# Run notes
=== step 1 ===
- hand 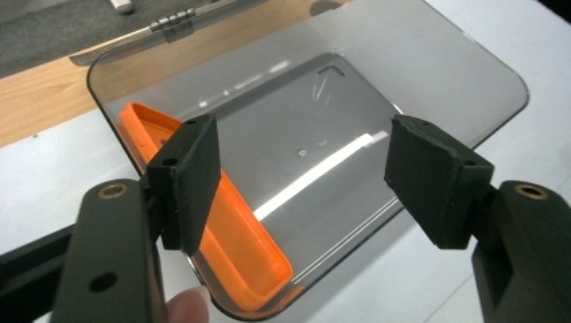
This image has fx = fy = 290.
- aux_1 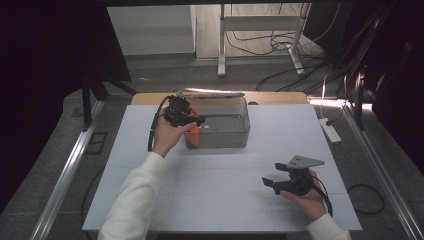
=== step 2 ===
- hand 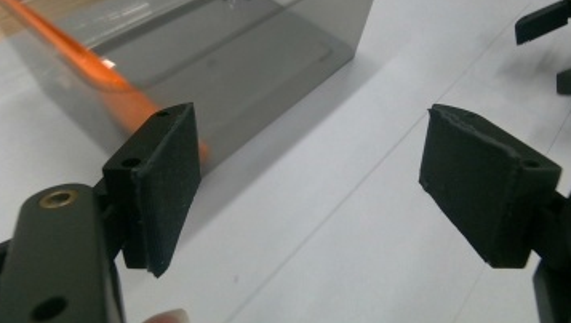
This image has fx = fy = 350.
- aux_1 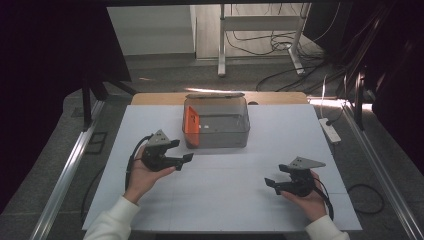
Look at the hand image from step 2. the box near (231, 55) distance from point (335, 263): 5.2 in
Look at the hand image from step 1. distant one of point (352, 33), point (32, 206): Point (352, 33)
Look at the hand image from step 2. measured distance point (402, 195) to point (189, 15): 10.0 in
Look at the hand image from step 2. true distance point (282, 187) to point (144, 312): 4.2 in
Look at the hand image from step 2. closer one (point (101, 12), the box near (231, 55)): The box near (231, 55)
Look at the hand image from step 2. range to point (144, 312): 7.1 in
